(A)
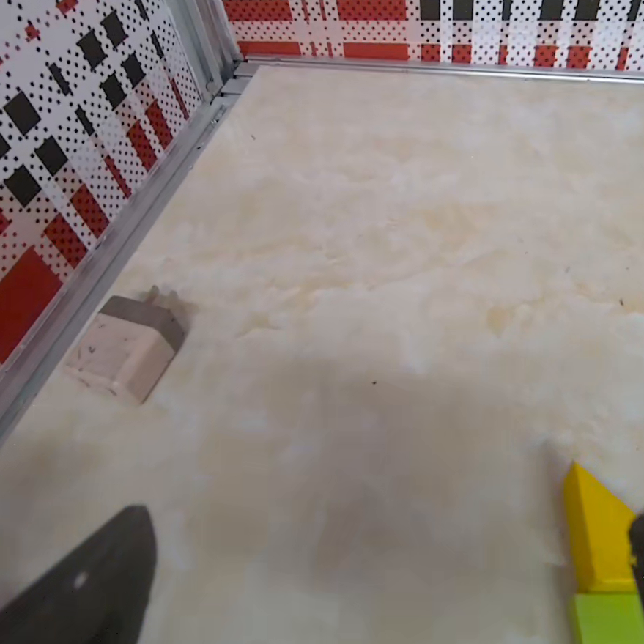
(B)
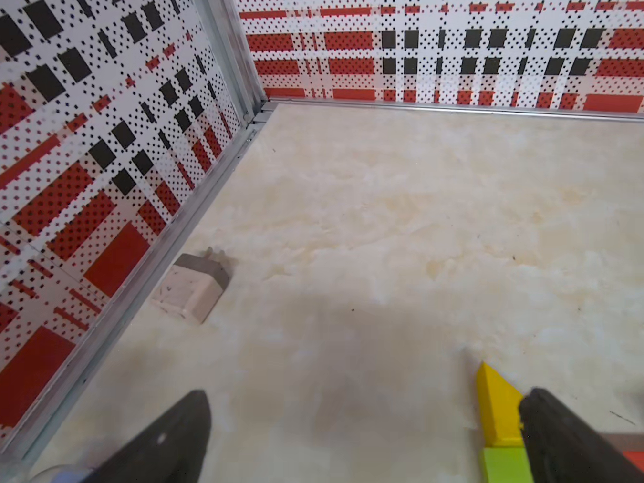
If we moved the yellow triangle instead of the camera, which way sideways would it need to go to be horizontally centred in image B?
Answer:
left
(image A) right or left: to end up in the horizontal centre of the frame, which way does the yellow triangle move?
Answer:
left
